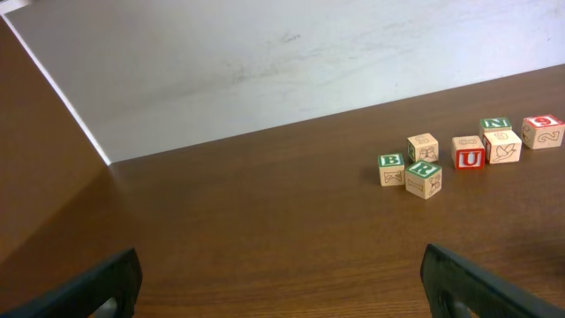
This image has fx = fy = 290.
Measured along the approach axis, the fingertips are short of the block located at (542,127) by 0.259 metres.
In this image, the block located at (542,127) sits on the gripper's right.
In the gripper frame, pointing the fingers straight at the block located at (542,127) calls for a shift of 0.316 metres to the right and 0.045 metres down.
